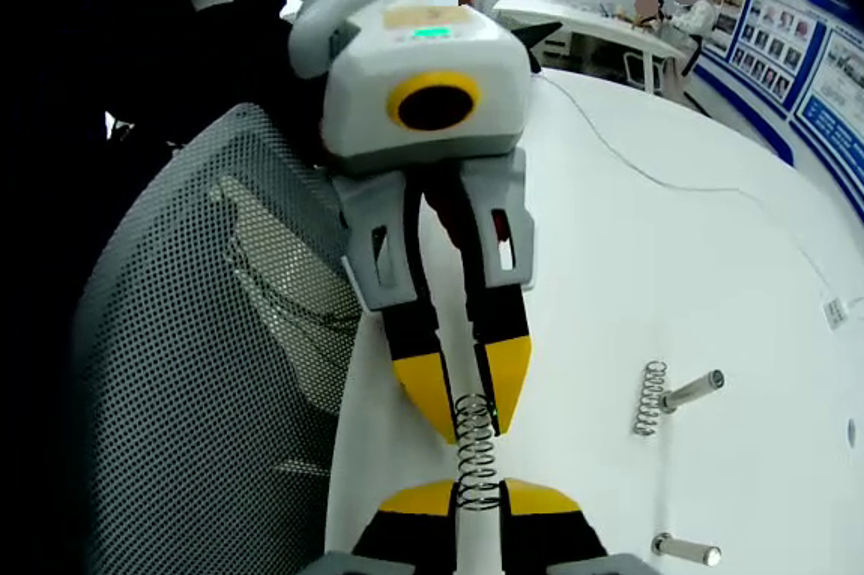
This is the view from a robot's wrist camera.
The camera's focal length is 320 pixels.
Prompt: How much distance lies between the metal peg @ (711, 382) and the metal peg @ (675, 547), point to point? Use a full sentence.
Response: The vector from the metal peg @ (711, 382) to the metal peg @ (675, 547) has a length of 106 millimeters.

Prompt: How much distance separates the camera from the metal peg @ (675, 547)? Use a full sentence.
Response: Relative to the camera, the metal peg @ (675, 547) sits at a depth of 134 millimeters.

